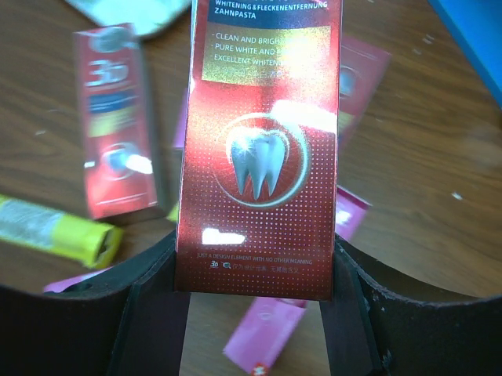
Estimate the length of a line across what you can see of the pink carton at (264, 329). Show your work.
Physical span ≈ 3.7 cm
Opposite edges: (244, 317), (285, 342)
Apparent span = sqrt((285 - 244)^2 + (342 - 317)^2) = 48 px
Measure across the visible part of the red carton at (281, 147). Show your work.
Physical span ≈ 5.5 cm
Opposite edges: (185, 144), (336, 150)
Apparent span = sqrt((336 - 185)^2 + (150 - 144)^2) = 151 px
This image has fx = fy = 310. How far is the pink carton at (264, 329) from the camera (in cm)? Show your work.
Distance from the camera = focal length * physical span / apparent span = 310 * 3.7 / 48 = 23.9 cm
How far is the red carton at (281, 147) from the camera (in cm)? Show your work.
Distance from the camera = focal length * physical span / apparent span = 310 * 5.5 / 151 = 11.3 cm
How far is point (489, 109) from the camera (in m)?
0.317
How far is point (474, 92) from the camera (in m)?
0.323
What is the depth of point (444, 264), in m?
0.280
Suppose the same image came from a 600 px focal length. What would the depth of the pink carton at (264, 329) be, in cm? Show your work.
Distance from the camera = focal length * physical span / apparent span = 600 * 3.7 / 48 = 46.2 cm
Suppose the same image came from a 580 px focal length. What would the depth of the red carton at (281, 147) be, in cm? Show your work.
Distance from the camera = focal length * physical span / apparent span = 580 * 5.5 / 151 = 21.1 cm
